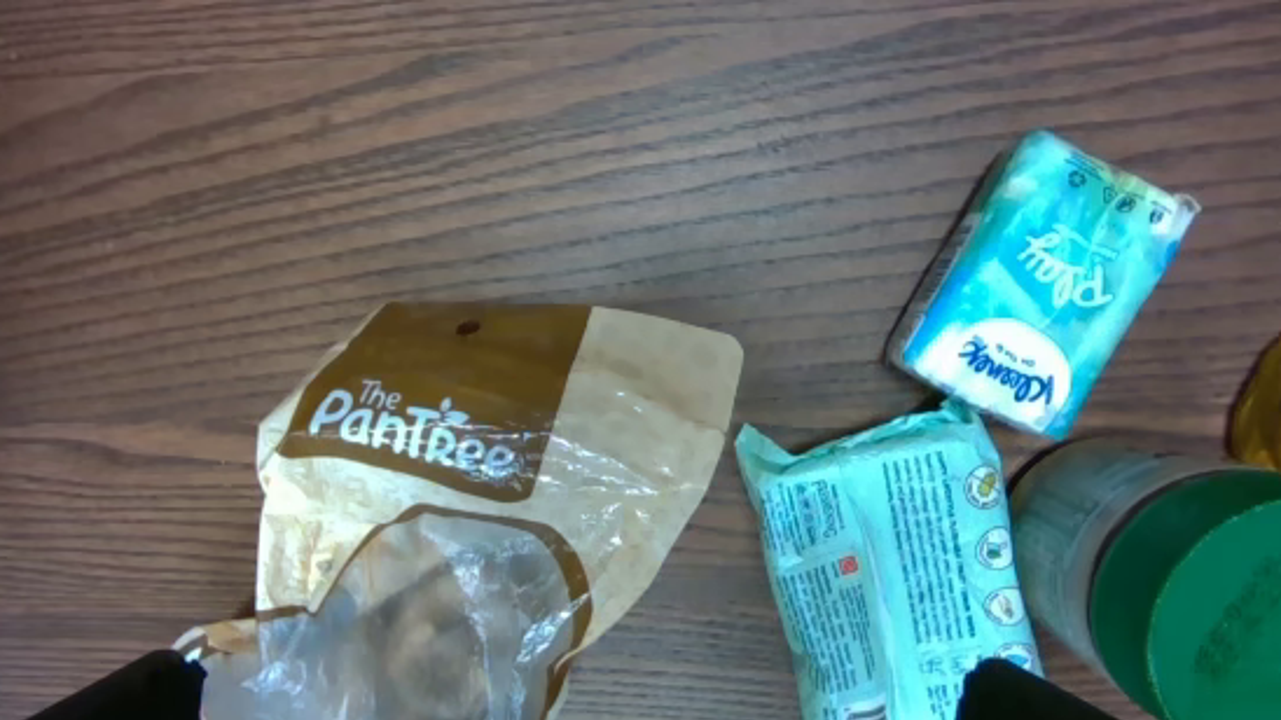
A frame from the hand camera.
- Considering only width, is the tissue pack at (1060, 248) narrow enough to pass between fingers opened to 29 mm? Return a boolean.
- false
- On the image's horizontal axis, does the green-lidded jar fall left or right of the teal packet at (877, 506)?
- right
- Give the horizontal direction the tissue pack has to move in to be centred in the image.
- left
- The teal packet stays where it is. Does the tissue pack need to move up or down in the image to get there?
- down
